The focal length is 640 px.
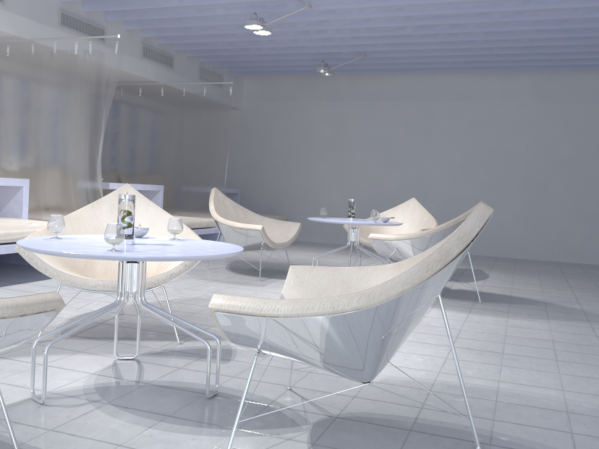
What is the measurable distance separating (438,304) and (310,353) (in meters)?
3.04

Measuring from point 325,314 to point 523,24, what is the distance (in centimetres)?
554

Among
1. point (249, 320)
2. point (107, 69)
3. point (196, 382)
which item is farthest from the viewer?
point (107, 69)

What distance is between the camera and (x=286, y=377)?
2650mm

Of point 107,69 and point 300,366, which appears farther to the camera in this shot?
point 107,69

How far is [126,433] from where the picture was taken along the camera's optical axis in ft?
6.43

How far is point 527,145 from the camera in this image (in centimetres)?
872

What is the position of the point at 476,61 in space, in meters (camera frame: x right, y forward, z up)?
(2.24, 8.13, 2.06)

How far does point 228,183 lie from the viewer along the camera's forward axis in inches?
401

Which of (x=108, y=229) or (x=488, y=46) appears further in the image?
(x=488, y=46)

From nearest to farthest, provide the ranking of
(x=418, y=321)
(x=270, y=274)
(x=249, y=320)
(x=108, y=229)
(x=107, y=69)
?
1. (x=249, y=320)
2. (x=418, y=321)
3. (x=108, y=229)
4. (x=107, y=69)
5. (x=270, y=274)

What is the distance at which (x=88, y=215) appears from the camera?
3.47 m

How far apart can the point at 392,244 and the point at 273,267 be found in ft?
5.86

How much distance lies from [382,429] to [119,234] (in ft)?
3.52

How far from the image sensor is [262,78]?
9.94 metres

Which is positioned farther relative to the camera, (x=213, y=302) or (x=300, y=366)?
(x=300, y=366)

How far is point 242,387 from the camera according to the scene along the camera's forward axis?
97.7 inches

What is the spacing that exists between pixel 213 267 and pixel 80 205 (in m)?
1.38

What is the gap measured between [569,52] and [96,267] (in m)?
6.26

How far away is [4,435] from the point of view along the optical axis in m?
1.89

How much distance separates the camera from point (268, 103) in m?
9.92

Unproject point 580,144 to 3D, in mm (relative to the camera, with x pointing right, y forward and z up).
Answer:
(3690, 8503, 1047)

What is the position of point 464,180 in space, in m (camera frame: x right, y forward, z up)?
(2.30, 9.00, 0.62)
